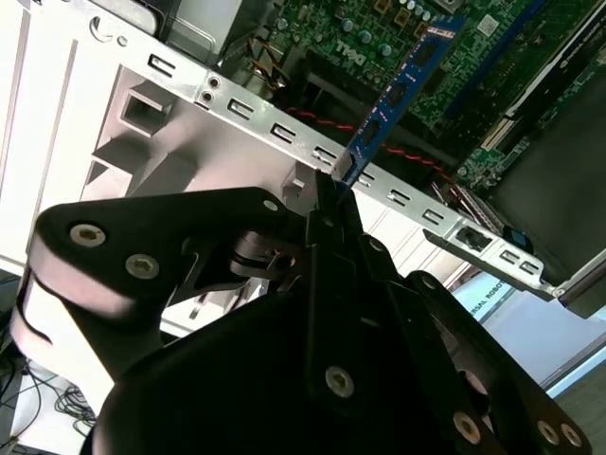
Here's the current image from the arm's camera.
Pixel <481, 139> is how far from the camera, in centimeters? 26.1 centimeters
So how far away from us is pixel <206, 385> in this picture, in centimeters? 6.2 centimeters
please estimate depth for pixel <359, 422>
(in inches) 2.7 inches
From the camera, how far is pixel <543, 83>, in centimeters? 24.3 centimeters
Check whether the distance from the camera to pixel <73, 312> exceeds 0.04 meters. yes
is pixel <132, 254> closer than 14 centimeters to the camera yes
